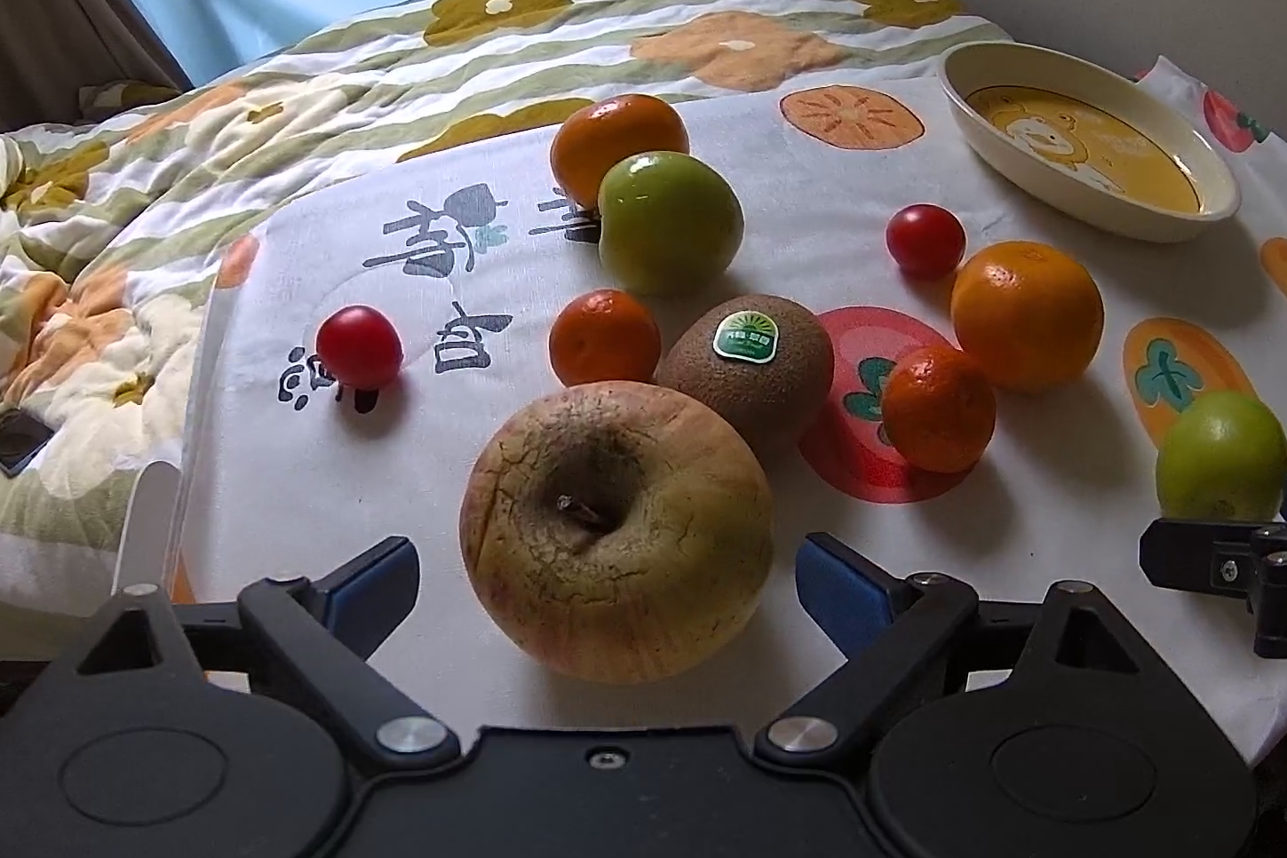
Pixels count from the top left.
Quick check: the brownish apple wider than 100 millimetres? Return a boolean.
false
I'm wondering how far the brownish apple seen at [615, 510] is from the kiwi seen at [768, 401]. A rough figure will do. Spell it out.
sixty-six millimetres
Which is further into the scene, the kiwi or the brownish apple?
the kiwi
